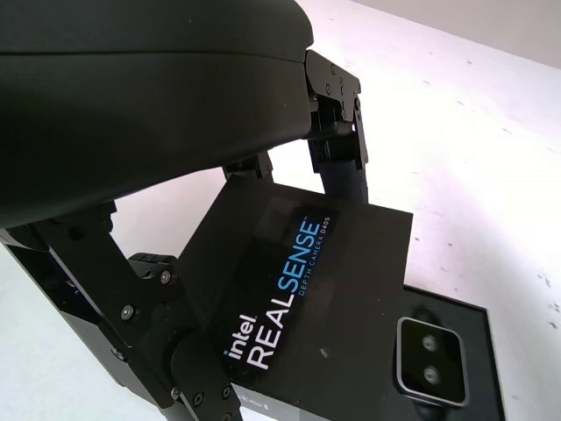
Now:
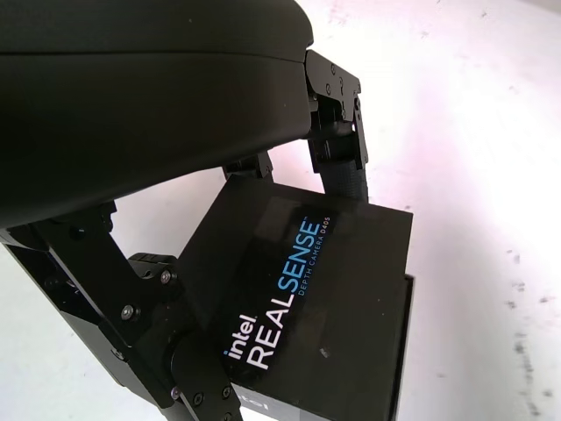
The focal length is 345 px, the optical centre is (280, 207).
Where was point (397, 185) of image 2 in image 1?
[430, 226]
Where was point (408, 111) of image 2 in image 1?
[425, 157]
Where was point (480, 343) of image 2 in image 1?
[536, 365]
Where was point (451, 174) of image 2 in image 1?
[474, 210]
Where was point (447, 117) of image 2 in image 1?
[458, 159]
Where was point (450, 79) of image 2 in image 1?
[453, 124]
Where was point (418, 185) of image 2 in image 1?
[448, 224]
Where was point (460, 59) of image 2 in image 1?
[457, 106]
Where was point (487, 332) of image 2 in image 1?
[539, 354]
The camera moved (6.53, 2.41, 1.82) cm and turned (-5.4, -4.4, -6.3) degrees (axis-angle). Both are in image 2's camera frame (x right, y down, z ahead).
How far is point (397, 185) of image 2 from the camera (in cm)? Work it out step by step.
Same point in image 1: (430, 226)
Lens distortion: small
Without the rotation = (430, 226) rotated by (5.4, 4.4, 6.3) degrees = (461, 212)
Disparity in x = 461 - 397 = 64 px
Pixels from centre = 461 - 280 = 181 px
Depth = (focal length × move right - pixels from centre × move ahead) / disparity = (345 × 6.53 - 181 × 1.82) / 64 = (2252.85 - 329.42) / 64 = 1923.43 / 64 = 30.1 cm
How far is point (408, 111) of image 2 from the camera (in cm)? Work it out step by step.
Same point in image 1: (425, 157)
Lens distortion: small
Without the rotation = (425, 157) rotated by (5.4, 4.4, 6.3) degrees = (467, 140)
Disparity in x = 467 - 408 = 59 px
Pixels from centre = 467 - 280 = 187 px
Depth = (focal length × move right - pixels from centre × move ahead) / disparity = (345 × 6.53 - 187 × 1.82) / 59 = (2252.85 - 340.34) / 59 = 1912.51 / 59 = 32.4 cm
